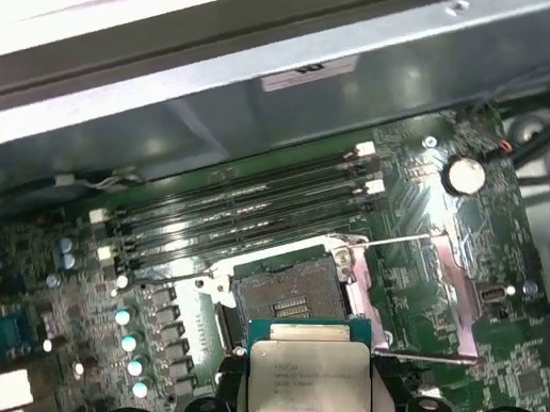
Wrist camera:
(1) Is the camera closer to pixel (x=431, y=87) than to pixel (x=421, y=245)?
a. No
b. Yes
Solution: b. Yes
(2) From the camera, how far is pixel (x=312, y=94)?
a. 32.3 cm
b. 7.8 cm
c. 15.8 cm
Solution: c. 15.8 cm
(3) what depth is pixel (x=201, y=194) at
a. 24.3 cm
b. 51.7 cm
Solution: a. 24.3 cm
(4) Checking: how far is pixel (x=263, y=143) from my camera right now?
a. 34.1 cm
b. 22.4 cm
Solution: b. 22.4 cm
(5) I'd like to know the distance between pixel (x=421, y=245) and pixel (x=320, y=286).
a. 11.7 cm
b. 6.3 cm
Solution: b. 6.3 cm
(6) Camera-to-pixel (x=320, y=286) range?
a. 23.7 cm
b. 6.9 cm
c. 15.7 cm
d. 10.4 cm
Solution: a. 23.7 cm
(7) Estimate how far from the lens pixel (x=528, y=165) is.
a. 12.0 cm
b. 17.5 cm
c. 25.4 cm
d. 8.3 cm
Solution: c. 25.4 cm
